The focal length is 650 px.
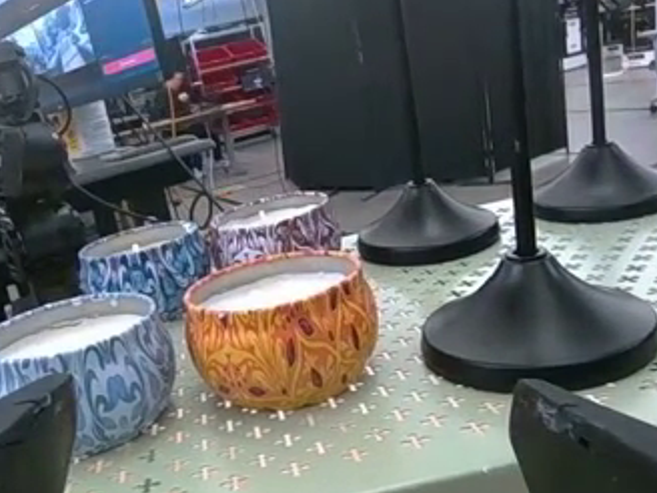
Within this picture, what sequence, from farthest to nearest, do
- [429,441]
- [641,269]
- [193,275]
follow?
[193,275] → [641,269] → [429,441]

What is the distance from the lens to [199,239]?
30.1cm

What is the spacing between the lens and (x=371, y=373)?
20.7cm

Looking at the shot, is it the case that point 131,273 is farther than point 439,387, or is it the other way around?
point 131,273

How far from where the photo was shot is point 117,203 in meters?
1.127

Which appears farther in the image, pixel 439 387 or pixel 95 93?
pixel 95 93

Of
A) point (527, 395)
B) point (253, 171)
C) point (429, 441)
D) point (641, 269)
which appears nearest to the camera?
point (527, 395)

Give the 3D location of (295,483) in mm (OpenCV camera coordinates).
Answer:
(-8, 59, 157)

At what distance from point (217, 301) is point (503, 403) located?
9.1 cm

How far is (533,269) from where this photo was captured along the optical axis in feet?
0.662

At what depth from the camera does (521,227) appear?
203 millimetres

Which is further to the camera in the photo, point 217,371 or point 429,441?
point 217,371

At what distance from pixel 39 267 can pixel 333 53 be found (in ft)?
11.686

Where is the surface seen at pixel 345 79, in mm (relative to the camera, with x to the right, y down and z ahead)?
(85, -1016, 4079)

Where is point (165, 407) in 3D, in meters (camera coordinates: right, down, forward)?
(-0.053, 0.052, 0.201)

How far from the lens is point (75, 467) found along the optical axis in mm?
174

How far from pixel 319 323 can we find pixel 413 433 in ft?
0.130

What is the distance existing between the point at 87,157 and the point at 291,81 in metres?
3.140

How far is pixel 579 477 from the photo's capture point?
91 millimetres

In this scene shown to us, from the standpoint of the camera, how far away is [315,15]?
4.027 metres

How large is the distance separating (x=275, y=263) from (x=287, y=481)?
9.2 centimetres

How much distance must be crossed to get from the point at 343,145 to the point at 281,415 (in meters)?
4.117

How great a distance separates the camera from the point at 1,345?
0.192 m
